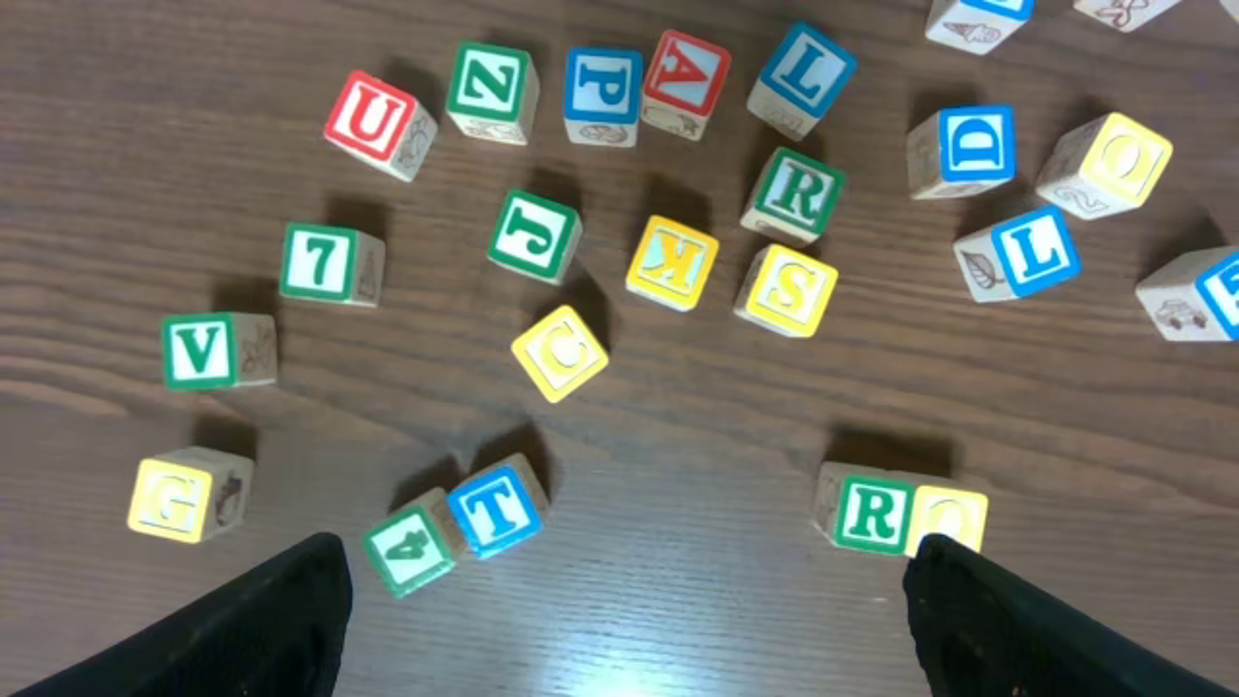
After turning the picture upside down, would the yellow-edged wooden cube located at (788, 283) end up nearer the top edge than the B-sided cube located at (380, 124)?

yes

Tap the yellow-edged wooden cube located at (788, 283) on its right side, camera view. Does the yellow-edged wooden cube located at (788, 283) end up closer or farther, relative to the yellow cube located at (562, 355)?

closer

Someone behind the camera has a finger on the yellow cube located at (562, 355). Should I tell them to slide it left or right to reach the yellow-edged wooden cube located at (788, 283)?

right

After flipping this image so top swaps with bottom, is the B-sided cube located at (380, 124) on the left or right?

left

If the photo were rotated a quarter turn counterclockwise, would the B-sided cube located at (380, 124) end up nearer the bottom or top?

bottom

